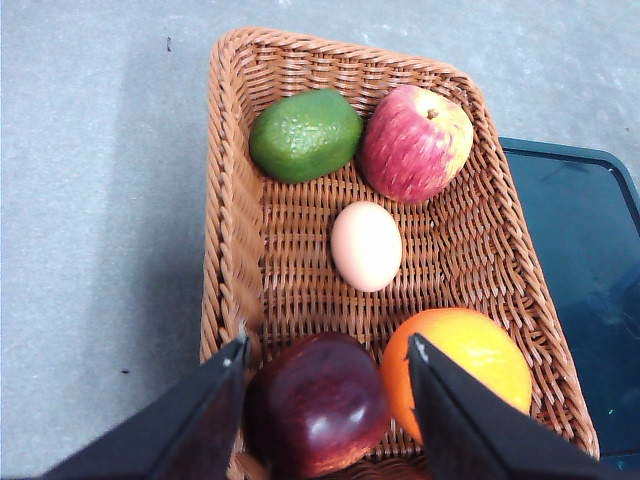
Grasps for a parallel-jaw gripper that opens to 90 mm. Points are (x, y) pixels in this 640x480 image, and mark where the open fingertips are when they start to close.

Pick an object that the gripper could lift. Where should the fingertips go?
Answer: [[300, 267], [411, 252]]

